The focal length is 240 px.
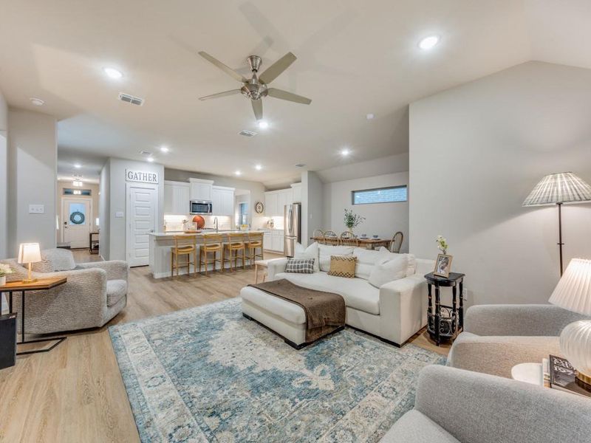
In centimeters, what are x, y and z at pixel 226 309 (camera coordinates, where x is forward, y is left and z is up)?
(342, 98, -125)

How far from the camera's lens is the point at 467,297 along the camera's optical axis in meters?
2.87

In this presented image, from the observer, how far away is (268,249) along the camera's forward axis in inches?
383

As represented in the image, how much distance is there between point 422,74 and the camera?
2.72 metres

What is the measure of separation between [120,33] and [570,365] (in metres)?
3.76

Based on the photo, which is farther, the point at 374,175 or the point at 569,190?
the point at 374,175

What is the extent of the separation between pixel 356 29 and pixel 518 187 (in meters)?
2.28

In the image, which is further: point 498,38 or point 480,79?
point 480,79

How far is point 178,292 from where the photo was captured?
4.24 m

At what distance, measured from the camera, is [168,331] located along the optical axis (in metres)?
2.78

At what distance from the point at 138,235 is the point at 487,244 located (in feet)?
24.9

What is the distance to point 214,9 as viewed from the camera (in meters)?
1.89

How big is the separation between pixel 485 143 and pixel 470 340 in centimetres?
235

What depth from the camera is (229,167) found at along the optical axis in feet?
24.3

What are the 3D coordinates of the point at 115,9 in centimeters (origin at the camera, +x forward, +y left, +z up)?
(188, 140, 165)

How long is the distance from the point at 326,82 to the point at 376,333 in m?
2.92

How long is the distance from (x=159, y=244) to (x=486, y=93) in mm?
6096

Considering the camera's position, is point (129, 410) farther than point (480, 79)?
No

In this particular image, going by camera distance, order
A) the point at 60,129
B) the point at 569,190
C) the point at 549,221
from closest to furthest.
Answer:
the point at 569,190, the point at 549,221, the point at 60,129

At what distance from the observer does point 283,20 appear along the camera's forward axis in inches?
77.8

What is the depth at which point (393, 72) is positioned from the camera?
269 cm

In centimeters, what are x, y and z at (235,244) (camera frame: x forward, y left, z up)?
(625, 156, -60)

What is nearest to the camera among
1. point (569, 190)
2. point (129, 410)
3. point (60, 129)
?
point (129, 410)
